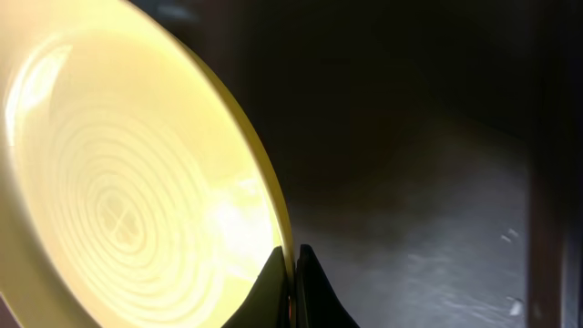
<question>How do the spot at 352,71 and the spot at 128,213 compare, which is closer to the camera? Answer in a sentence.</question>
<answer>Between the spot at 352,71 and the spot at 128,213, the one that comes first in depth is the spot at 128,213.</answer>
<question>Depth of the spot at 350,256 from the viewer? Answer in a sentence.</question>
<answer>In this image, the depth of the spot at 350,256 is roughly 0.172 m.</answer>
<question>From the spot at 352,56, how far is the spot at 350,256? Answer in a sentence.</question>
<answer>Going straight from the spot at 352,56 to the spot at 350,256 covers 0.113 m.</answer>
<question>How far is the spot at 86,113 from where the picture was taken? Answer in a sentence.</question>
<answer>The z-distance from the camera to the spot at 86,113 is 0.130 m.</answer>
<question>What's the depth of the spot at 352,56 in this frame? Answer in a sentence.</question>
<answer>Relative to the camera, the spot at 352,56 sits at a depth of 0.158 m.</answer>
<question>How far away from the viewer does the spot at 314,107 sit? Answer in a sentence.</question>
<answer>In this image, the depth of the spot at 314,107 is roughly 0.180 m.</answer>
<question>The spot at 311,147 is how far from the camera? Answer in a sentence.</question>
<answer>The spot at 311,147 sits 0.185 m from the camera.</answer>
